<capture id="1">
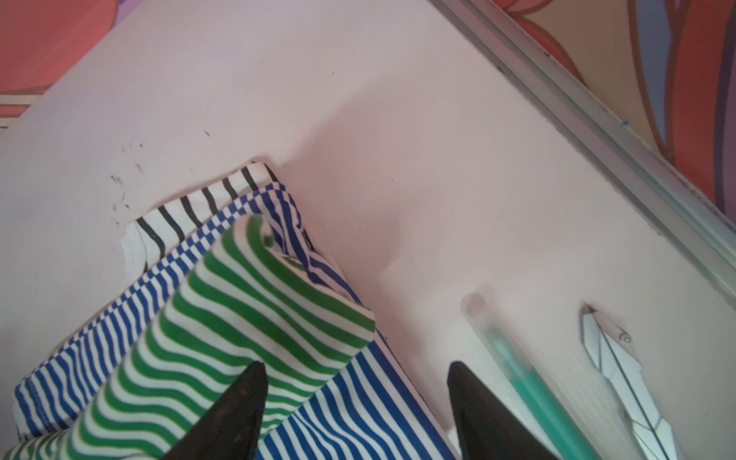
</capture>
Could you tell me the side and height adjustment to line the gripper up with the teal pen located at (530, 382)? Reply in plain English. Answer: Jog 9.2 cm right and 4.2 cm down.
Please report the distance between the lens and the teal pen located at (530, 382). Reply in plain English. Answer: It's roughly 13.8 cm from the lens.
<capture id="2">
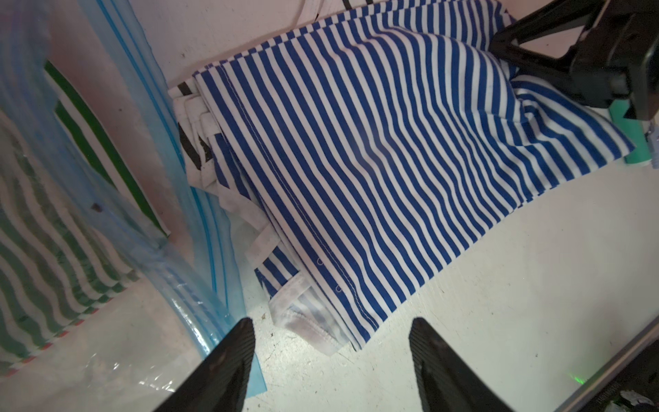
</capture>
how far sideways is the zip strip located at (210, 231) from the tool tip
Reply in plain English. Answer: 8.3 cm left, more or less.
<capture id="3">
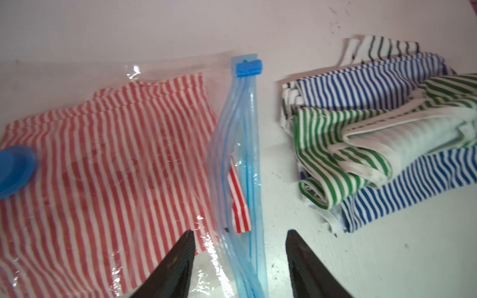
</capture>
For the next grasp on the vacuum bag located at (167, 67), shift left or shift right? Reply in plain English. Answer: Easy: left.
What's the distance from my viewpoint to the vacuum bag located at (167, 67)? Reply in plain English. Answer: Roughly 23.6 cm.
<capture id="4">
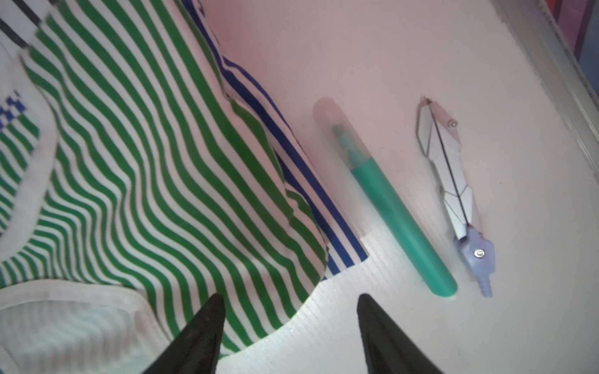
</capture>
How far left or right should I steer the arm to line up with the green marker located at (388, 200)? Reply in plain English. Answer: 5.8 cm right, more or less.
